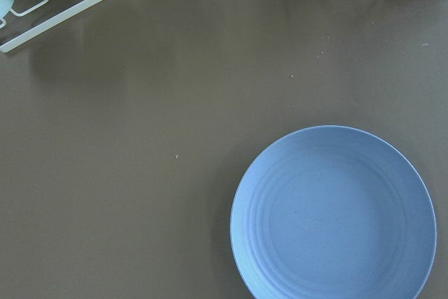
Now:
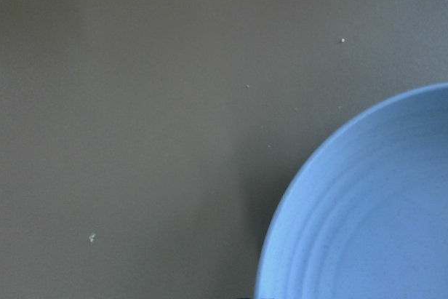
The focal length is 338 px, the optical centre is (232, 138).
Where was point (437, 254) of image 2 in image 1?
[328, 172]
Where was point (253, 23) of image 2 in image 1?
[251, 64]
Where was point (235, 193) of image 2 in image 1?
[238, 141]
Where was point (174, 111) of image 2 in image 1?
[213, 104]
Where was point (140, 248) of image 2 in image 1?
[195, 163]
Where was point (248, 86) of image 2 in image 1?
[247, 93]
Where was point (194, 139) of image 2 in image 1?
[221, 116]
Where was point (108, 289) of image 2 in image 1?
[180, 180]
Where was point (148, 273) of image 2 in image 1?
[198, 174]
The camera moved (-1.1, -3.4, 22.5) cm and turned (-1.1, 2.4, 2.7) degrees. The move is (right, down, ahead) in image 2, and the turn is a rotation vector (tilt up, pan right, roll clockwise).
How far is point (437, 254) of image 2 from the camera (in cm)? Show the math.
In image 1: (328, 172)
Lens distortion: small
With the camera's turn undone = (328, 172) rotated by (1.1, -2.4, -2.7) degrees = (314, 161)
Disparity in x = 314 - 437 = -123 px
Pixels from centre = 314 - 232 = 82 px
Depth = (focal length * move right - pixels from centre * move ahead) / disparity = (338 * (-1.1) - 82 * 22.5) / (-123) = (-371.8 - 1845) / (-123) = -2216.8 / (-123) = 18.0 cm
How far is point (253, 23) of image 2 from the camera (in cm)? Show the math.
In image 1: (251, 64)
Lens distortion: small
With the camera's turn undone = (251, 64) rotated by (1.1, -2.4, -2.7) degrees = (233, 57)
Disparity in y = 57 - 23 = 34 px
Pixels from centre = 57 - 138 = -81 px
Depth = (focal length * move down - pixels from centre * move ahead) / disparity = (338 * (-3.4) - (-81) * 22.5) / 34 = (-1149.2 - (-1822.5)) / 34 = 673.3 / 34 = 19.8 cm
